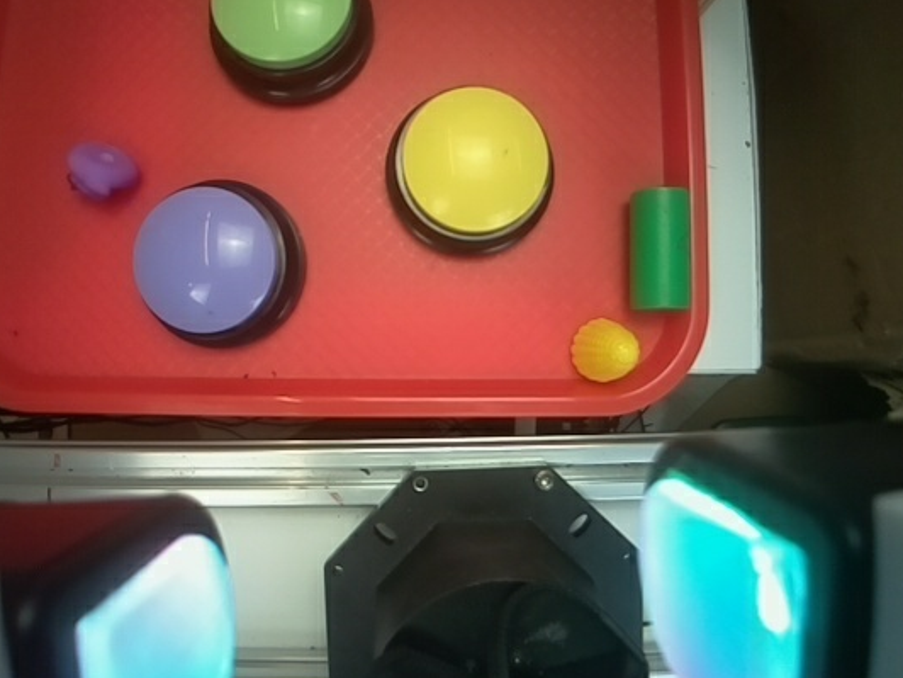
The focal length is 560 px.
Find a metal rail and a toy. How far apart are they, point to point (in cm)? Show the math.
Metal rail: at (316, 464), depth ≈ 29.5 cm
Toy: at (99, 170), depth ≈ 27.9 cm
Offset across the image ≈ 18.9 cm
Depth offset = 29.5 - 27.9 = 1.6 cm
Distance = √(offset across the image² + depth offset²) = √(18.9² + 1.6²) = 19.0 cm
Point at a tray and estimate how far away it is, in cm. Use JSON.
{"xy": [350, 362], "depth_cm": 30.3}
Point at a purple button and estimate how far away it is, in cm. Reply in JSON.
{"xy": [213, 262], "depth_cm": 27.0}
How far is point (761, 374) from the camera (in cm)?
31.3
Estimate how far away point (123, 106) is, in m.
0.303
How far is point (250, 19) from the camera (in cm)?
27.7
